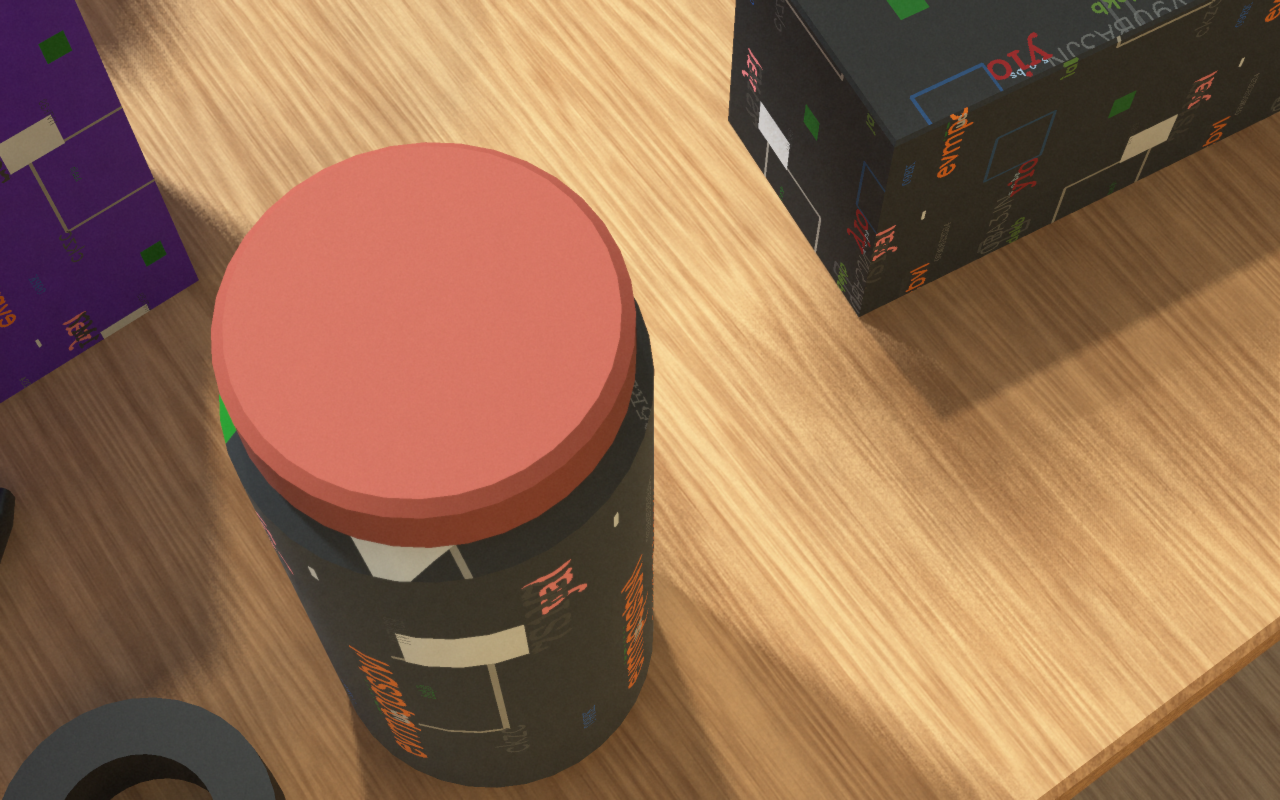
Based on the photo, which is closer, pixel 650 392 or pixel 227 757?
pixel 650 392

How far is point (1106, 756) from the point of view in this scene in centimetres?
38.7

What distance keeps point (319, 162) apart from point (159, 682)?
5.10 inches

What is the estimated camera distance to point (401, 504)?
0.25m

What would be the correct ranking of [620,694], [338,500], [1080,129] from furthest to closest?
[1080,129], [620,694], [338,500]

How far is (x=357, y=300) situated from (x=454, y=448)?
2.7 cm

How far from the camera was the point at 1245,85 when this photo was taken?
0.43m

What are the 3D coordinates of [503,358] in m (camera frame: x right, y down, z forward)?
(-0.019, -0.006, 0.263)

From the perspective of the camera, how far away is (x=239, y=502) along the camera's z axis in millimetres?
411

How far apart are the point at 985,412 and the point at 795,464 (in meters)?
0.04

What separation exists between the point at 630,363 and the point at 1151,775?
1.09m

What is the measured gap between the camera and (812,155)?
0.41 m

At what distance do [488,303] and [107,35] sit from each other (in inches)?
9.38

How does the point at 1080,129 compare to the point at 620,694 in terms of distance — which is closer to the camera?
the point at 620,694

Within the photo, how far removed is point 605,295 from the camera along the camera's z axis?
26.7 centimetres

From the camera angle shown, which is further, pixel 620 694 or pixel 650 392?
pixel 620 694

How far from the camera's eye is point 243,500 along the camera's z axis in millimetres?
411

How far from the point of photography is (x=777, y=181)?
43.8 centimetres

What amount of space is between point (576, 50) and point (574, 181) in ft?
0.12

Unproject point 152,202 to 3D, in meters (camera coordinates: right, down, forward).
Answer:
(-0.103, -0.042, 0.400)

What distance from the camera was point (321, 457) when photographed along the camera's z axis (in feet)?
0.84

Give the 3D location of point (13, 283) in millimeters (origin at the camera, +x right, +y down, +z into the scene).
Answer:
(-129, -24, 391)

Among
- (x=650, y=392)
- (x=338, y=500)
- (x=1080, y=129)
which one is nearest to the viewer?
(x=338, y=500)
